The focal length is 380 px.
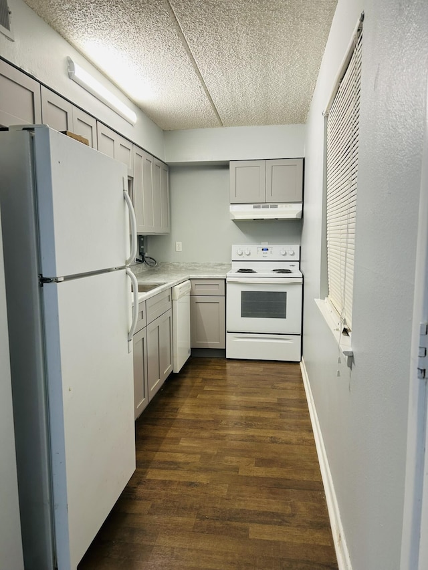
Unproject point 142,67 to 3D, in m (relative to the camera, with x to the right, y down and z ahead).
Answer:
(-0.50, -1.50, 2.64)

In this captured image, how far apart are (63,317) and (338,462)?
1283 millimetres

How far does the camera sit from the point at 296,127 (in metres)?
4.07

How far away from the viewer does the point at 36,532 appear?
4.49 ft

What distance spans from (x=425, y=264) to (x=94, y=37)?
2323 mm

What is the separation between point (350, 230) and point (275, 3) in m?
1.23

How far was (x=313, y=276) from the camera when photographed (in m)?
2.92

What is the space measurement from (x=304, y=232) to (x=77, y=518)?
317 cm

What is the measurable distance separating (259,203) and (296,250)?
0.71 m

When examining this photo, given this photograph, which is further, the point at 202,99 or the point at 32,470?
the point at 202,99

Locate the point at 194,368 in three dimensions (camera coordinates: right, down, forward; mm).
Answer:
(-203, 858, 3932)

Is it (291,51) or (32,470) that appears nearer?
(32,470)

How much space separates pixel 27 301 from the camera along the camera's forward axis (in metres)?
1.30

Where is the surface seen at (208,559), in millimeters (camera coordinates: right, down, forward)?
(-20, 1113, 1551)

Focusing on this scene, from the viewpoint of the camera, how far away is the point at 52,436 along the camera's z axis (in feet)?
4.38

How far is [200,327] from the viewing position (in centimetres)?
421

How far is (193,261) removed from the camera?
470 cm

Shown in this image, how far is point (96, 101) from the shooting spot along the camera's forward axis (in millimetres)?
2600

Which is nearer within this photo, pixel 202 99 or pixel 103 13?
pixel 103 13

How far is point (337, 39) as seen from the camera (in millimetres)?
1892

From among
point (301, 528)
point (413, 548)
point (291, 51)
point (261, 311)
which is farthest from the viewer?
point (261, 311)

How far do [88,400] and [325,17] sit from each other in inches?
87.4

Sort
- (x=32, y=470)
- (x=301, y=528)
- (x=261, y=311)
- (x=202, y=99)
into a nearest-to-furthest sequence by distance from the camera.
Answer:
1. (x=32, y=470)
2. (x=301, y=528)
3. (x=202, y=99)
4. (x=261, y=311)
